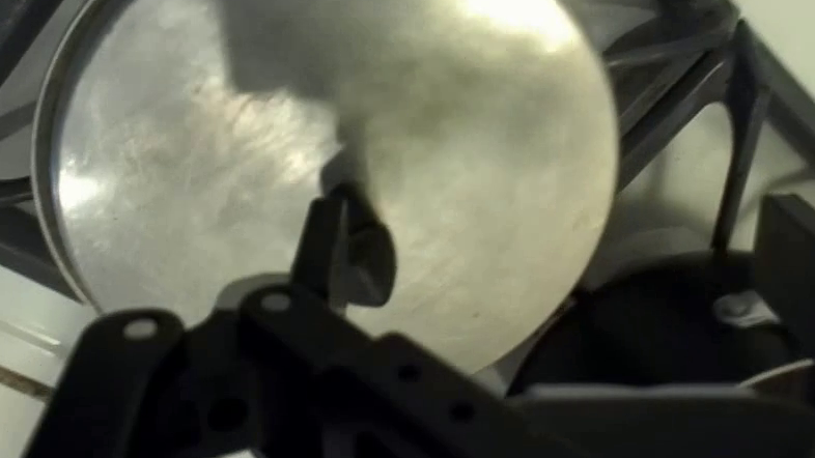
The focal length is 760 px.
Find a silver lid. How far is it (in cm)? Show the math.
Pixel: (330, 25)
Edges: (51, 67), (616, 159)
Apparent span = √((616 − 51)² + (159 − 67)²) = 572 px
Real span ≈ 14.8 cm
Depth = focal length × real span / apparent span = 760 × 14.8 / 572 = 19.7 cm
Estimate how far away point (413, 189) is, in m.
0.203
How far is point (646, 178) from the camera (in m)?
0.376
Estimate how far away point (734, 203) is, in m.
0.340
